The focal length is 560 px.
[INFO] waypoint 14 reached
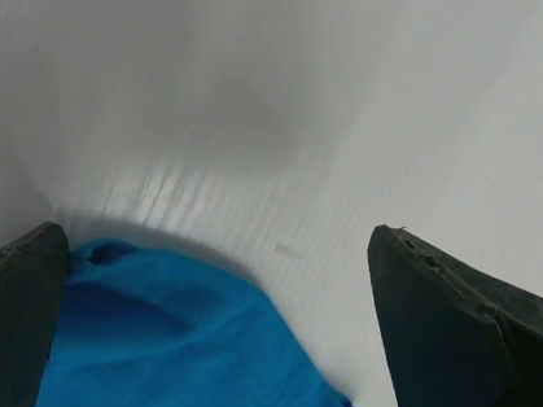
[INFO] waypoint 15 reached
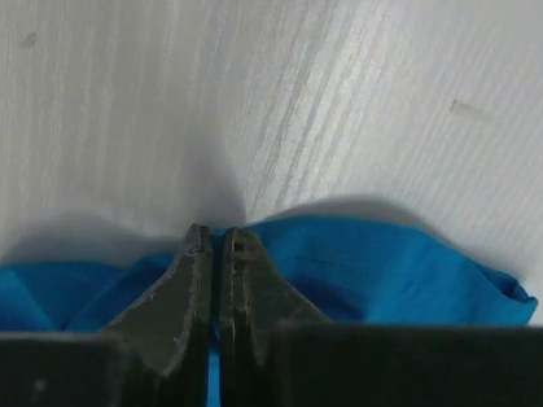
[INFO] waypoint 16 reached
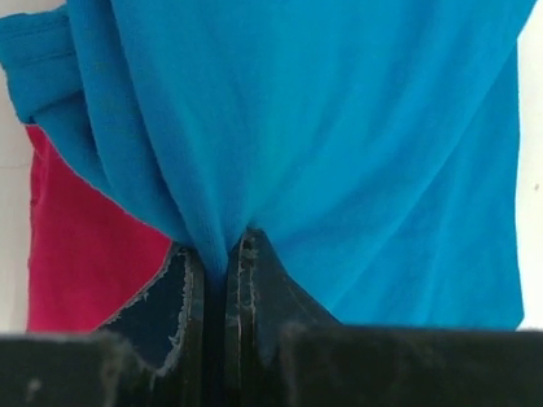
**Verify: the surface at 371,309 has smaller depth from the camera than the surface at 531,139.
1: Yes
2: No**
1

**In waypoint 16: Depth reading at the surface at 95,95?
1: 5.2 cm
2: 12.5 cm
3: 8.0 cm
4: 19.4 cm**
2

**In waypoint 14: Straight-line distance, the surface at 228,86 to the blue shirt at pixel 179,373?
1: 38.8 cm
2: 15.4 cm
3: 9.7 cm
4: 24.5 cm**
3

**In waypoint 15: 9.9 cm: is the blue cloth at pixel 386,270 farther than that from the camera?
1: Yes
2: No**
1

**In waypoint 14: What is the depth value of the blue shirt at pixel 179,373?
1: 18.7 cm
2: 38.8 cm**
1

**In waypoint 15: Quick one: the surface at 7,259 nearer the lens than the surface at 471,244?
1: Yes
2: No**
1

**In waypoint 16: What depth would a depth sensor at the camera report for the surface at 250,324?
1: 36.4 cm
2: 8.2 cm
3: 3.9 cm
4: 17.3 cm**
2

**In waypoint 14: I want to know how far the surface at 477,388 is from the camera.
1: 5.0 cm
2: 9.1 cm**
2

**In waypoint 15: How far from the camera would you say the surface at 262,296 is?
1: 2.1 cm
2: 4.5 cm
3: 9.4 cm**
3

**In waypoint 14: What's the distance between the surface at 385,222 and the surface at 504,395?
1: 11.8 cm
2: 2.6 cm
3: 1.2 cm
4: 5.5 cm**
1

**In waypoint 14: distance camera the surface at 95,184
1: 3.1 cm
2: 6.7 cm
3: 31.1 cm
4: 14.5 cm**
4

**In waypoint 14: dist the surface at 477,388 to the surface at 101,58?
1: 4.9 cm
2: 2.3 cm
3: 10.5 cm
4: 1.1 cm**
3

